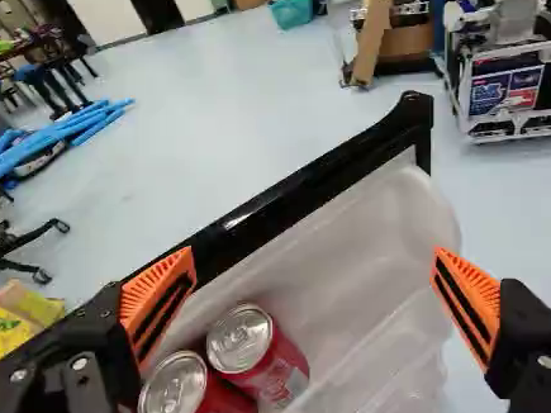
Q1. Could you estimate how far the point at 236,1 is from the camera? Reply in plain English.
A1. Looking through the camera, the point at 236,1 is about 5.30 m away.

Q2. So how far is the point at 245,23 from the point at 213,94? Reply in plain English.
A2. A string stretched from the point at 245,23 to the point at 213,94 would measure 2.67 m.

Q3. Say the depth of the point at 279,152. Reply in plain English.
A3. From the lens, the point at 279,152 is about 1.77 m away.

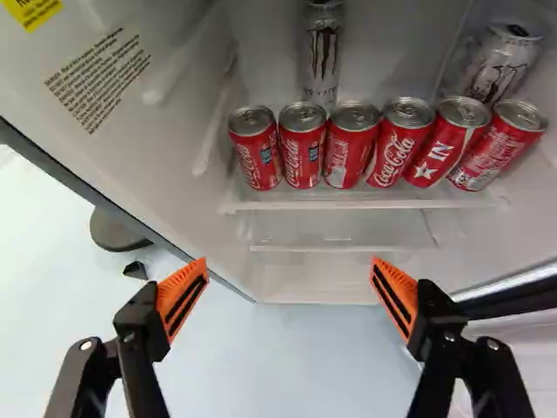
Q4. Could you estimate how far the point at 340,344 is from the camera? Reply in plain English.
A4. Looking through the camera, the point at 340,344 is about 0.53 m away.

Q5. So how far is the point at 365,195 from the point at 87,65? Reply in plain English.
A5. A string stretched from the point at 365,195 to the point at 87,65 would measure 0.29 m.

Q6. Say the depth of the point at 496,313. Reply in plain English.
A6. From the lens, the point at 496,313 is about 0.29 m away.

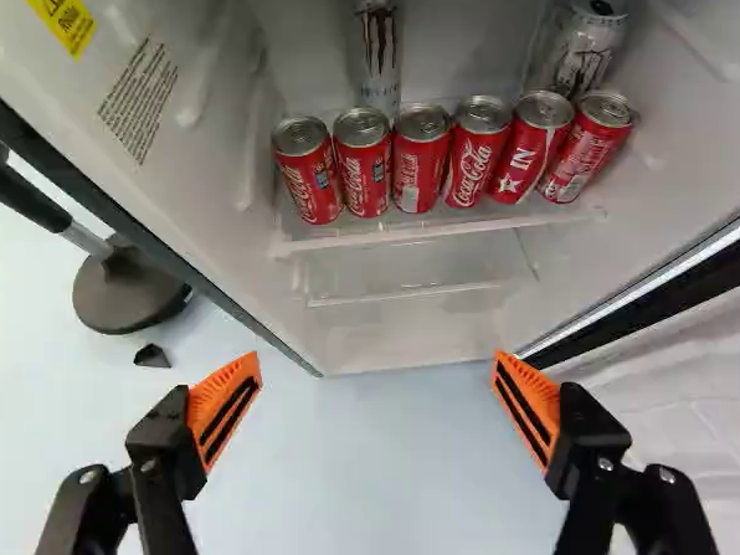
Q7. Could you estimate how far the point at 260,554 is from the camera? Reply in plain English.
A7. Looking through the camera, the point at 260,554 is about 0.50 m away.

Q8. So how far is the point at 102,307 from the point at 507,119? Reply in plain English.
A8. A string stretched from the point at 102,307 to the point at 507,119 would measure 0.87 m.

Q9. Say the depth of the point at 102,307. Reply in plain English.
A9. From the lens, the point at 102,307 is about 0.68 m away.

